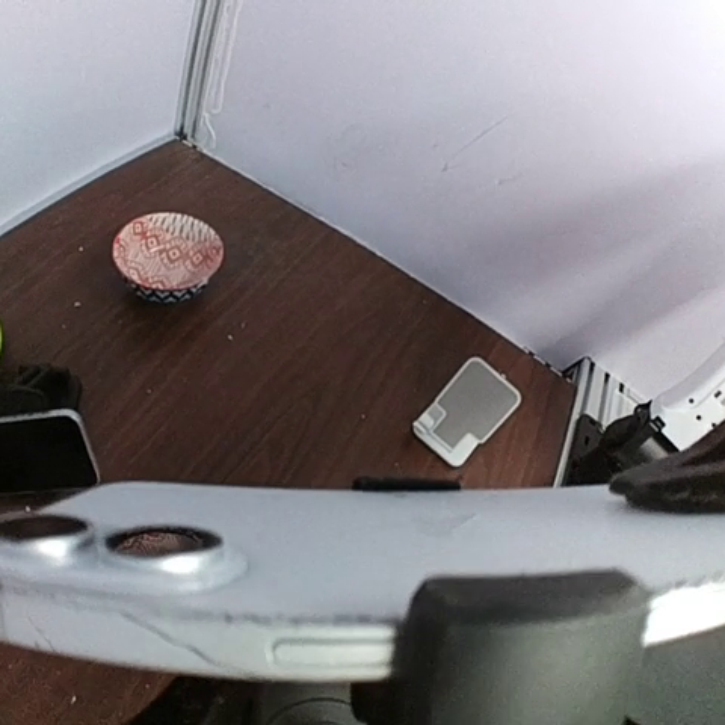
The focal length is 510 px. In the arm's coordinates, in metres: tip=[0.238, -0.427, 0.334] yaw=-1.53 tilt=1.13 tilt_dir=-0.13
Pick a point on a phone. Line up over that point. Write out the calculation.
Phone: at (378, 567)
Spot straight below the gripper: (381, 641)
Error right in the image ≈ -0.015 m
Error up in the image ≈ 0.003 m
Image right, in the arm's axes = (cos(yaw), sin(yaw)) = (cos(-1.53), sin(-1.53)) = (0.041, -0.999)
Image up, in the arm's axes = (-sin(yaw), cos(yaw)) = (0.999, 0.041)
Move = error right · image right + error up · image up = -0.015 · (0.041, -0.999) + 0.003 · (0.999, 0.041) = (0.002, 0.015) m
New position = tip + move = (0.238, -0.427) + (0.002, 0.015) = (0.240, -0.412) m
Distance to move = √(0.002² + 0.015²) = 0.015 m
Already lined up (within 0.02 m)? 0.015 < 0.02, so yes
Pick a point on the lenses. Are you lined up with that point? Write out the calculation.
Lenses: at (166, 541)
Spot straight below the gripper: (381, 641)
Error right in the image ≈ -0.041 m
Error up in the image ≈ 0.004 m
Image right, in the arm's axes = (cos(yaw), sin(yaw)) = (cos(-1.53), sin(-1.53)) = (0.041, -0.999)
Image up, in the arm's axes = (-sin(yaw), cos(yaw)) = (0.999, 0.041)
Move = error right · image right + error up · image up = -0.041 · (0.041, -0.999) + 0.004 · (0.999, 0.041) = (0.002, 0.041) m
New position = tip + move = (0.238, -0.427) + (0.002, 0.041) = (0.240, -0.386) m
Distance to move = √(0.002² + 0.041²) = 0.041 m
Lined up (within 0.02 m)? 0.041 ≥ 0.02, so no
